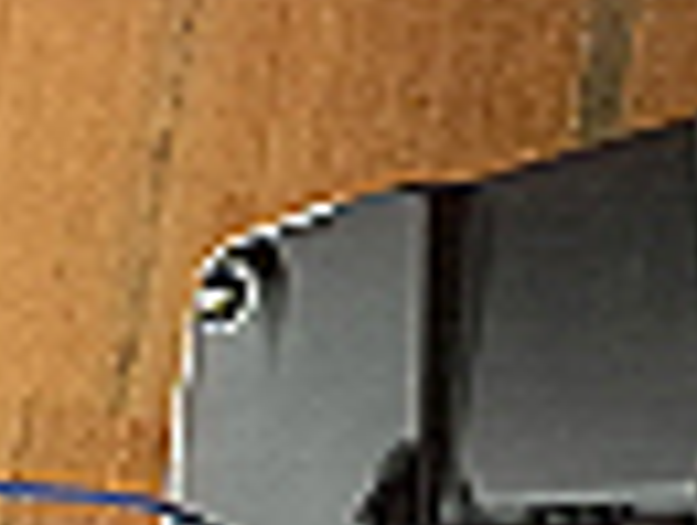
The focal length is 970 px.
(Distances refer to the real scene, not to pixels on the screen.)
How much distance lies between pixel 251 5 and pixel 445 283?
27.08 inches

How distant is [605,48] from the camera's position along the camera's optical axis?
0.86 m

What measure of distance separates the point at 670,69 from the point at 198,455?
0.50 metres

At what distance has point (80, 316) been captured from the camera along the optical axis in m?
1.33

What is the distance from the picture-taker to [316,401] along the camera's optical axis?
0.65 metres

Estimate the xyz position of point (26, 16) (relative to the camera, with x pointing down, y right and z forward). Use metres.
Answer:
(-0.374, -0.481, 1.567)

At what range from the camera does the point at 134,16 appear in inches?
54.03

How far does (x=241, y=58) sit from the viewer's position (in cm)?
119.9

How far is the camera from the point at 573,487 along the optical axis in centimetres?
52.5

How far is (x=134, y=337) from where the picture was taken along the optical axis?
4.063ft

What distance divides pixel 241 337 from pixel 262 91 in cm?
51.8

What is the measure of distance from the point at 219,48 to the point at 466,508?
31.96 inches

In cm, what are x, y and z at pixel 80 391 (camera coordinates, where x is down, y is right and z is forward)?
(16.8, -34.0, 129.6)

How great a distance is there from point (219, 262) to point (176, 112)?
584 millimetres

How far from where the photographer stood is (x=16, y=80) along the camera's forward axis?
155.2 centimetres

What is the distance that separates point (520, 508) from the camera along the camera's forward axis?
54.4 centimetres

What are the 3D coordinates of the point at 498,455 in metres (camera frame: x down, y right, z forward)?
(0.115, 0.089, 0.567)

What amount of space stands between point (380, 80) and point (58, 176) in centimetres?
58.5
